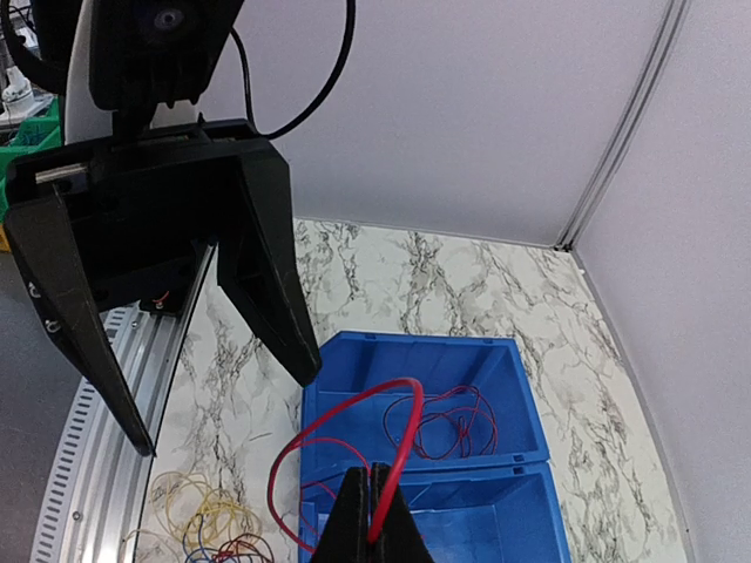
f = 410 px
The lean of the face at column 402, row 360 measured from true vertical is 2 degrees.
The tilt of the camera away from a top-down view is 46 degrees.
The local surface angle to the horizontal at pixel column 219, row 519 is 0 degrees.
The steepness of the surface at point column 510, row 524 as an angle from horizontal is 89 degrees.
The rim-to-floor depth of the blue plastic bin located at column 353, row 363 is 11 cm.
